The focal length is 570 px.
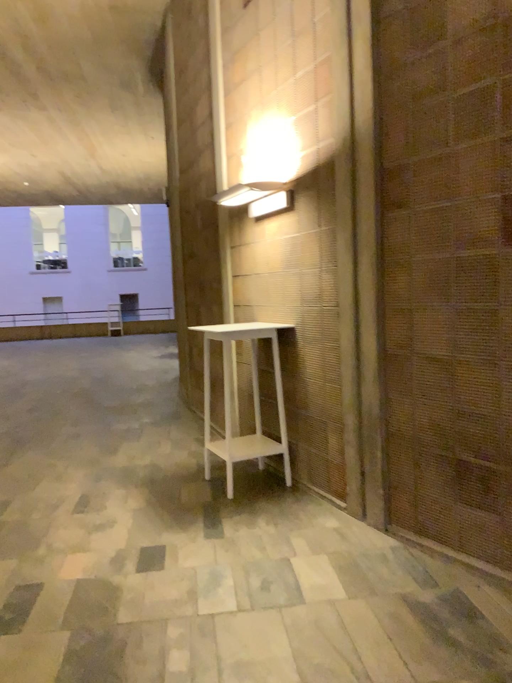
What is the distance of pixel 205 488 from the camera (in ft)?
13.2

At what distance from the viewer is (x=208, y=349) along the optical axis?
4266 mm

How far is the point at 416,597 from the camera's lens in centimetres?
258

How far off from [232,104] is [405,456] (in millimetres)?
3182

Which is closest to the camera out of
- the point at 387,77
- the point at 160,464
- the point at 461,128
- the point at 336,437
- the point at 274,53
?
the point at 461,128

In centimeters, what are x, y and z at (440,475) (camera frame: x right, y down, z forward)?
(96, 73, 294)

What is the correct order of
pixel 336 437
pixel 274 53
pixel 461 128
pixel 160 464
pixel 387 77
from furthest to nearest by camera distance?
pixel 160 464
pixel 274 53
pixel 336 437
pixel 387 77
pixel 461 128

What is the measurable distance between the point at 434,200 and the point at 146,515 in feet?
8.34

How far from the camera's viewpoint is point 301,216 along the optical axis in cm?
381

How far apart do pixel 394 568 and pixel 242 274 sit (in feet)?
8.81

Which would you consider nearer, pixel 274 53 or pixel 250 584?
pixel 250 584

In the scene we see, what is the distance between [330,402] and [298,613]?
55.9 inches

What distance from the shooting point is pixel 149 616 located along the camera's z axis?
2.53 m

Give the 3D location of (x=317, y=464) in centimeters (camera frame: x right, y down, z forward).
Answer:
(42, 88, 386)

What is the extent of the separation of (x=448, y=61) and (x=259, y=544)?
266cm

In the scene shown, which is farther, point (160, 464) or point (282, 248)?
point (160, 464)

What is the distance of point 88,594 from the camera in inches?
107

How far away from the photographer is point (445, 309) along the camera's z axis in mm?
2830

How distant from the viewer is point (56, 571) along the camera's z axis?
9.71 ft

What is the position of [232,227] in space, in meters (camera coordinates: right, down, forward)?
(-0.20, -0.93, 4.94)

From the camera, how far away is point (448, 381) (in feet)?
9.37

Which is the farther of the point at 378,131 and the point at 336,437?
the point at 336,437

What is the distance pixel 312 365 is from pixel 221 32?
2996 millimetres
